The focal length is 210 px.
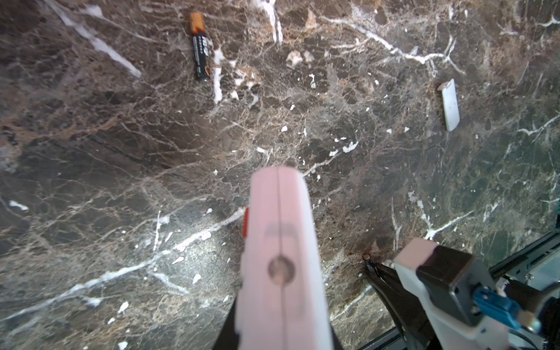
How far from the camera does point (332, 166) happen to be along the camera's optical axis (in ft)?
0.730

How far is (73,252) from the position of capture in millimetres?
147

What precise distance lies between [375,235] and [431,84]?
0.187 meters

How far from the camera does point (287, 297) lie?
2.23 inches

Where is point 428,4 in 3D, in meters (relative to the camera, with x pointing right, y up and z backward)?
(0.170, 0.184, -0.238)

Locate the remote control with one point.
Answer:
[280,243]

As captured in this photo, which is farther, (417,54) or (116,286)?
(417,54)

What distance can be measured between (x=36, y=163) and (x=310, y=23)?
0.227 m

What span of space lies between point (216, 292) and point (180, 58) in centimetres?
18.7

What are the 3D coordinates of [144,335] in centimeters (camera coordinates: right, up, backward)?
(-11.2, -12.3, -17.6)

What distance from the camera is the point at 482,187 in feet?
1.125

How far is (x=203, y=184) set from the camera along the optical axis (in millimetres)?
174

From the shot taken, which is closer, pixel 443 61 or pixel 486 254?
pixel 443 61

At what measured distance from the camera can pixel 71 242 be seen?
0.478 feet

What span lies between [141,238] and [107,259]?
0.083 feet

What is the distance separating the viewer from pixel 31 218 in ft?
0.443

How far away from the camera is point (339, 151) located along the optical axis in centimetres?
22.3
